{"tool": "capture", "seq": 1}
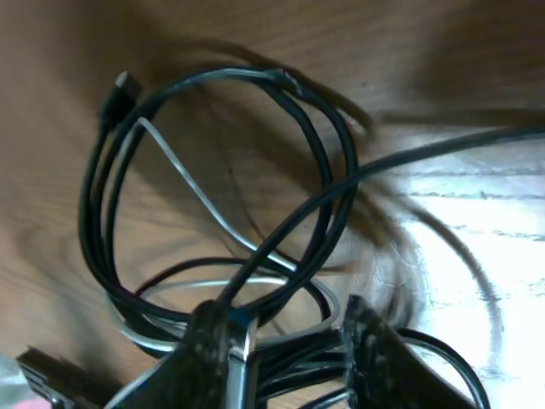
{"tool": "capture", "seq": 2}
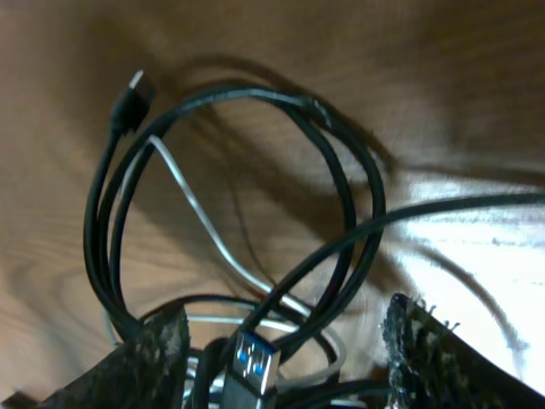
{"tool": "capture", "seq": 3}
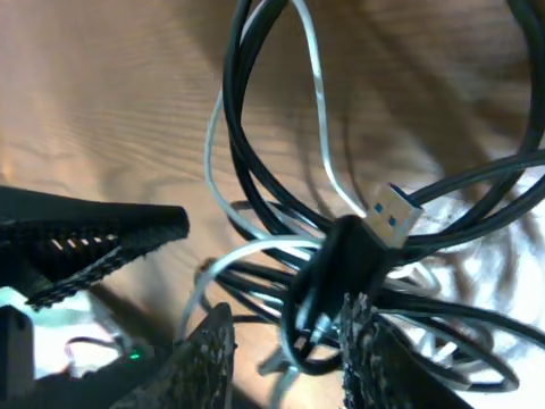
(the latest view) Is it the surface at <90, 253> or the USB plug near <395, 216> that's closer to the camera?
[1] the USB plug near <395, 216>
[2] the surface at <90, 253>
[1]
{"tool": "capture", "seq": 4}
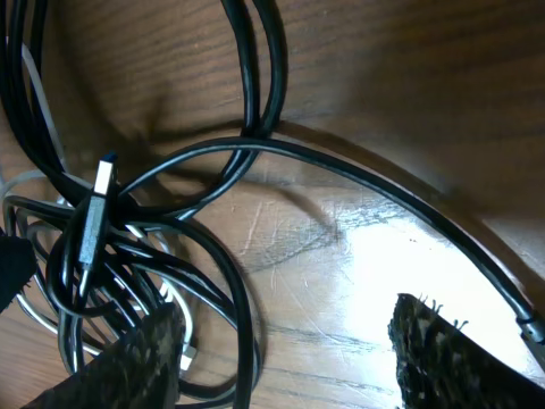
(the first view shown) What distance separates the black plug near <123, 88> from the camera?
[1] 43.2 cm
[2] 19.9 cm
[2]
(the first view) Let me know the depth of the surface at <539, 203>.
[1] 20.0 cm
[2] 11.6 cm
[2]
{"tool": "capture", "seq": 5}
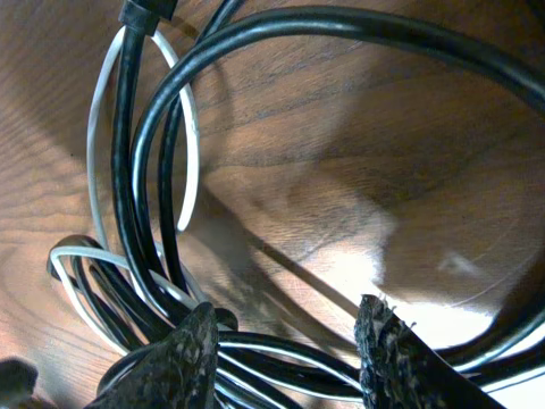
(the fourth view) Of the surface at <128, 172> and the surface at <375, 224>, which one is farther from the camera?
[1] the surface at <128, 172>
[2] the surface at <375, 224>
[1]
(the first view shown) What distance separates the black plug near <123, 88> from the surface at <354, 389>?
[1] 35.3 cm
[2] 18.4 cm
[2]
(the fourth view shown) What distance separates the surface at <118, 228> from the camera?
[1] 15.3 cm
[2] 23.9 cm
[1]
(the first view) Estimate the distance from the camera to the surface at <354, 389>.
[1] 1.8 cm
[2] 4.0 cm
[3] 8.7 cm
[3]
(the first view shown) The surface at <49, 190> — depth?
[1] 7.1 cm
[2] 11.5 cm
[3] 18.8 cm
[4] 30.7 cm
[4]
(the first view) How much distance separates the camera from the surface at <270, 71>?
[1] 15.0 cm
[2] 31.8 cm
[1]
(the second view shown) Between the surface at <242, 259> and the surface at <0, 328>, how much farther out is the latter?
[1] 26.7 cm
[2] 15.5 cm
[1]
